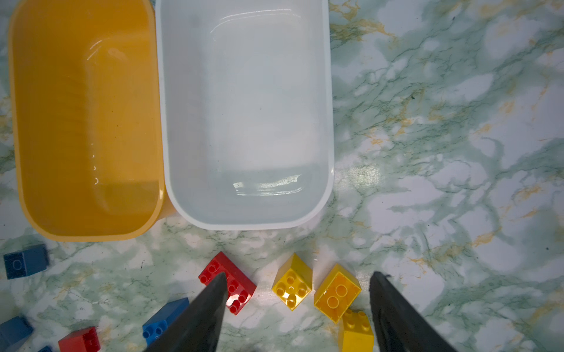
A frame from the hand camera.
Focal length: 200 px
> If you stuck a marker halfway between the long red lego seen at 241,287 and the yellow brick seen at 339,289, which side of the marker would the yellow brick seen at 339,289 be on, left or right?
right
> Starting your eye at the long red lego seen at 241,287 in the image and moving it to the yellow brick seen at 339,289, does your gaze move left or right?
right
